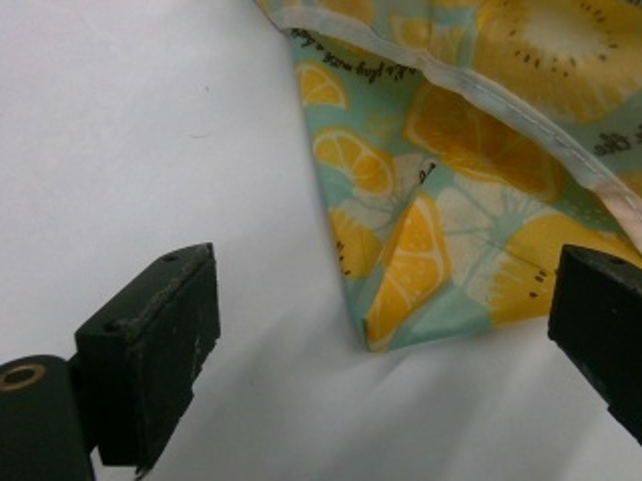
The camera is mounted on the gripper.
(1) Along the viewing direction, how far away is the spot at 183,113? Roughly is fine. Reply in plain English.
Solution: The spot at 183,113 sits about 159 millimeters away.
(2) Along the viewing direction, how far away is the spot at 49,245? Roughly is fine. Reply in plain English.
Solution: The spot at 49,245 sits about 136 millimeters away.
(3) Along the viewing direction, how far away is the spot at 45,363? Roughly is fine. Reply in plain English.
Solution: The spot at 45,363 sits about 65 millimeters away.
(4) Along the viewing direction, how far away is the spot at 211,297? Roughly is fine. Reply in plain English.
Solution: The spot at 211,297 sits about 93 millimeters away.
